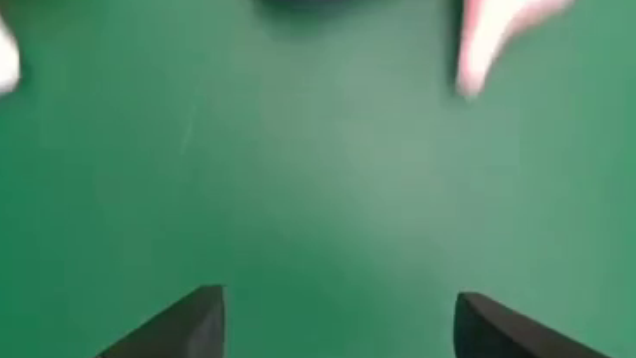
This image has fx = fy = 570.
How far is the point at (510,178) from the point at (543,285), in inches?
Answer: about 1.6 inches
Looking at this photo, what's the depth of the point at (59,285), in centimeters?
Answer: about 20.8 centimeters
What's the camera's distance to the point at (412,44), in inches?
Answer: about 8.6 inches
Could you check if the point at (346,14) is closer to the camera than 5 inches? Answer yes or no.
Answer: no
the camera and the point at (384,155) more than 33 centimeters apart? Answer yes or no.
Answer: no
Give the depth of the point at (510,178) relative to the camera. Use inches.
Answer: about 8.4 inches
